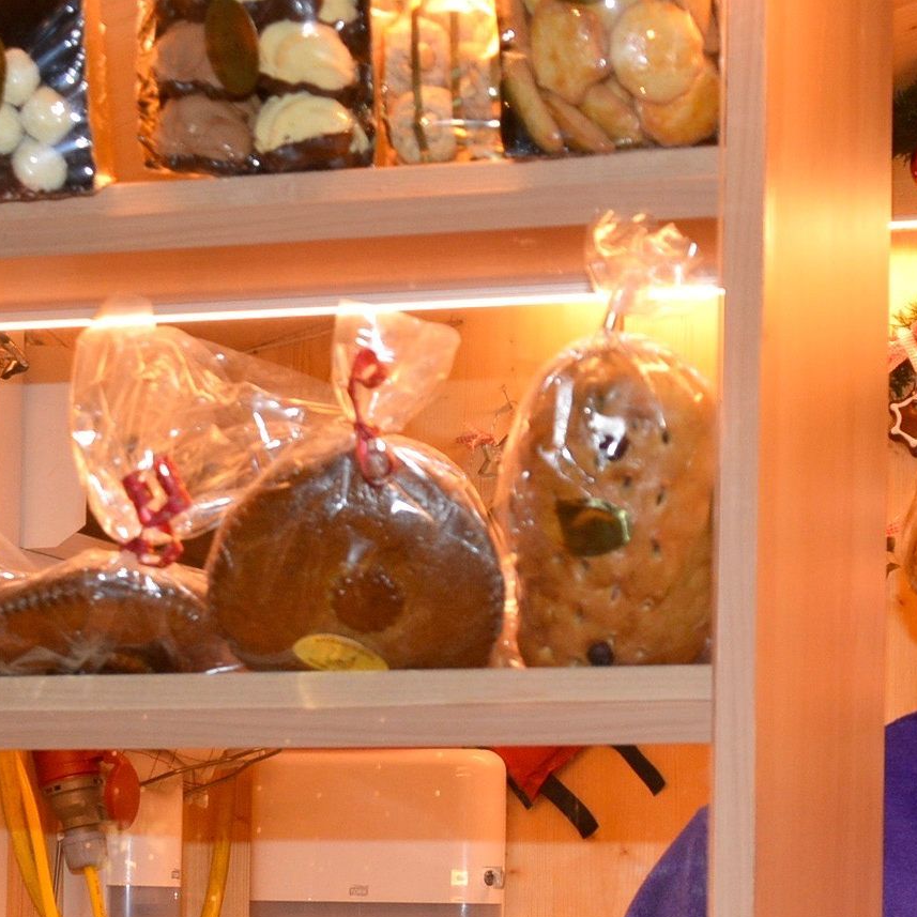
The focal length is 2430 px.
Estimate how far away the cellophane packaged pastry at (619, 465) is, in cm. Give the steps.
Opposite edges: (605, 213), (605, 665)
Physical span ≈ 27.9 cm
Span in the image = 665 - 213 = 452 px
Depth = focal length × physical span / span in the image = 2430 × 27.9 / 452 = 150.0 cm
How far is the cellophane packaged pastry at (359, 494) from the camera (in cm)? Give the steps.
Opposite edges: (354, 304), (354, 670)
Physical span ≈ 23.0 cm
Span in the image = 670 - 304 = 366 px
Depth = focal length × physical span / span in the image = 2430 × 23.0 / 366 = 152.7 cm
